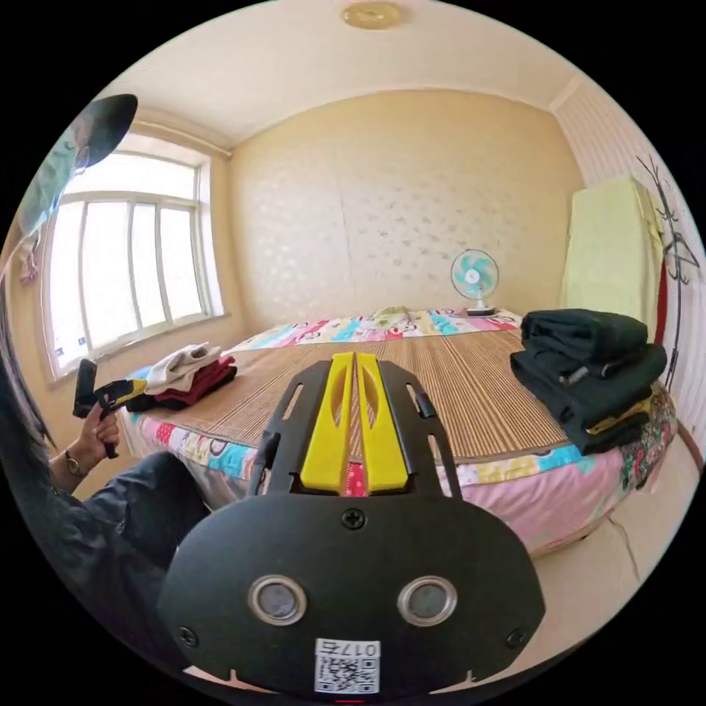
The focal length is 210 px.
How far from the camera would you say the surface at [215, 463] is in metres? Tell me briefly.

About 0.324 m.

Compared to the surface at [190, 429], how much farther from the lens is the surface at [518, 229] in metres? Answer in a sentence.

The surface at [518, 229] is 0.642 m farther back.

Check whether the distance from the camera to the surface at [193, 297] exceeds 1 m.

yes

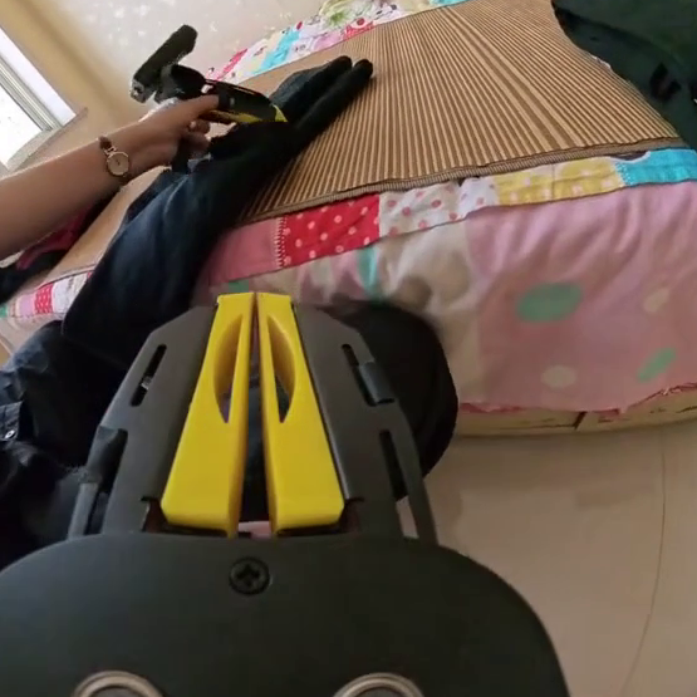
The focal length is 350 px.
How far from the camera would you say the surface at [333, 358] is in metres? Tell me briefly.

About 0.095 m.

Compared to the surface at [327, 501], how much farther from the lens is the surface at [65, 15] in metres? Answer in a sentence.

The surface at [65, 15] is 0.812 m farther back.

Check whether the distance from the camera to the surface at [447, 357] exceeds 0.7 m.

no

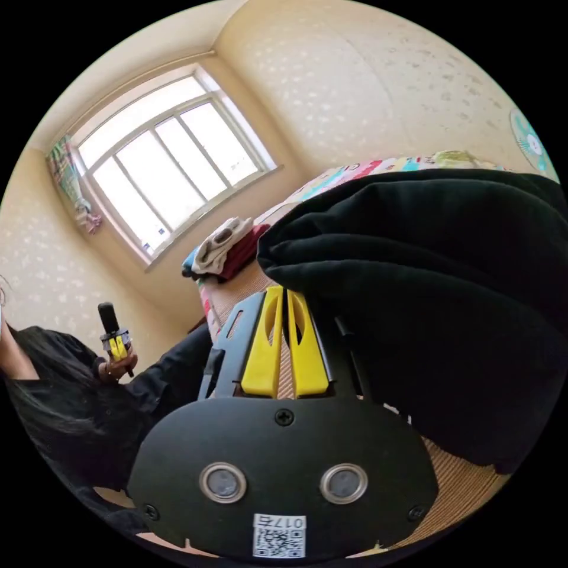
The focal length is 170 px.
How far from the camera would you say the surface at [234, 349] is in metres? Tell me briefly.

About 0.072 m.

Check whether the distance from the camera to the surface at [199, 203] exceeds 1 m.

yes

